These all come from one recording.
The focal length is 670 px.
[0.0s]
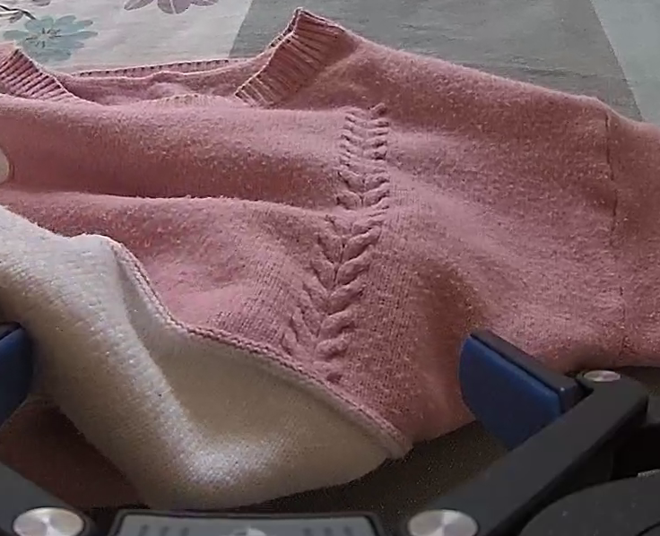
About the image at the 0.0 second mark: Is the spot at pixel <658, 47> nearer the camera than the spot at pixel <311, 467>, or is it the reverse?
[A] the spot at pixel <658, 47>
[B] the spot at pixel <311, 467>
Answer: B
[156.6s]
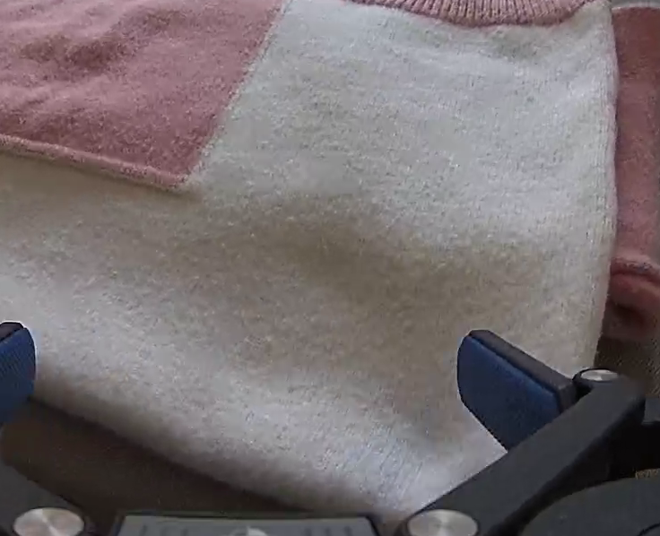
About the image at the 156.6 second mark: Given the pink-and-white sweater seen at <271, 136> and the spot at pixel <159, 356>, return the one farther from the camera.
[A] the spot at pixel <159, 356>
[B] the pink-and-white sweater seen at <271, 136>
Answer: B
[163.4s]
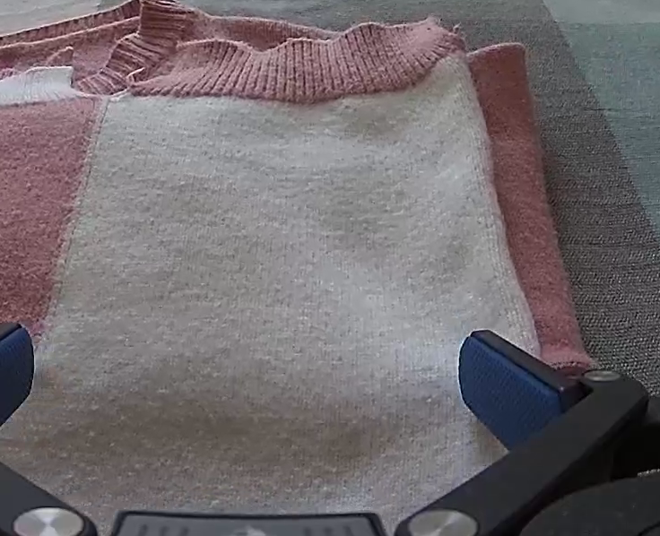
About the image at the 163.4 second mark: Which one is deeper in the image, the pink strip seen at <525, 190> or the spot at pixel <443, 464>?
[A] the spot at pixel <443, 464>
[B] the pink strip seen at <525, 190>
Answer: B
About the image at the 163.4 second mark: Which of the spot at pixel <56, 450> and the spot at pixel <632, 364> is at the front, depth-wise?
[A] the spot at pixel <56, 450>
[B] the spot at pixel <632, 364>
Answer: A
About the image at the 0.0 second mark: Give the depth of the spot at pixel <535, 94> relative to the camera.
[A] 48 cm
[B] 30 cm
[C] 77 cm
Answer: B
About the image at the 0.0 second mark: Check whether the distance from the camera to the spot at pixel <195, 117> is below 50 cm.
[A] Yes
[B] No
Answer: A
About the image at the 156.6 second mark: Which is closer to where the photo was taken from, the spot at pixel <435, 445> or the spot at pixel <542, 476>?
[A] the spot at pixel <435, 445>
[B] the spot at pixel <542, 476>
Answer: B
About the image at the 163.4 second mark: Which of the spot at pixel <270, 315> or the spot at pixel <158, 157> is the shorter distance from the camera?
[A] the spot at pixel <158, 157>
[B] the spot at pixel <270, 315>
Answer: B
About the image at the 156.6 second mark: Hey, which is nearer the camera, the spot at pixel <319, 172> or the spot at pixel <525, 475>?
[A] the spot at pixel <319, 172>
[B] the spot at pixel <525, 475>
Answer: B
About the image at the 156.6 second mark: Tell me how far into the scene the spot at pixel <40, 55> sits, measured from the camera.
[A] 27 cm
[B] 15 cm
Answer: A
